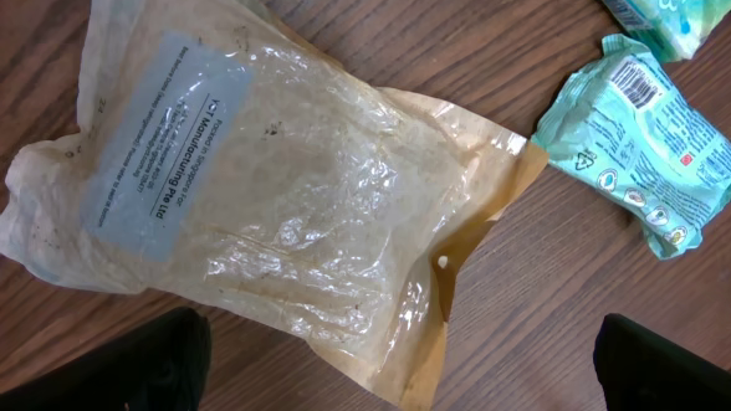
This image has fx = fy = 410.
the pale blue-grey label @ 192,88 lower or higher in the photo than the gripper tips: higher
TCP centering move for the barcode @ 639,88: 5 inches to the right and 1 inch up
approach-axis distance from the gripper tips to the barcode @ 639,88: 5 inches
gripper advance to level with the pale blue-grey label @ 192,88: 3 inches
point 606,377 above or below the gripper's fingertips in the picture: below
